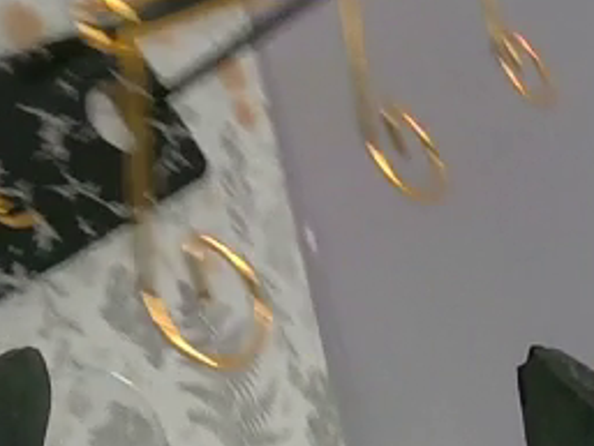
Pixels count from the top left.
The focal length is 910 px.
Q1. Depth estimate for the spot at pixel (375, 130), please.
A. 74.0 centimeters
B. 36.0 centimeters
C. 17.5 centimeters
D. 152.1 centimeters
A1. A

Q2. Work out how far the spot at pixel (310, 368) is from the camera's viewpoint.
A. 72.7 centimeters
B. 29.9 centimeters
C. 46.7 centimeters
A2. A

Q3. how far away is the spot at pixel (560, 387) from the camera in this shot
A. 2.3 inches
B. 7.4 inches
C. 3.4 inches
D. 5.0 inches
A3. D

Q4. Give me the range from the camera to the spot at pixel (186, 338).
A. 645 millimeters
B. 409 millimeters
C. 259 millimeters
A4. A

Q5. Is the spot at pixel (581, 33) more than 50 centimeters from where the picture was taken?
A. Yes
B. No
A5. A

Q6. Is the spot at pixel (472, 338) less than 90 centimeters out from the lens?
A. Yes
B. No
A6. A

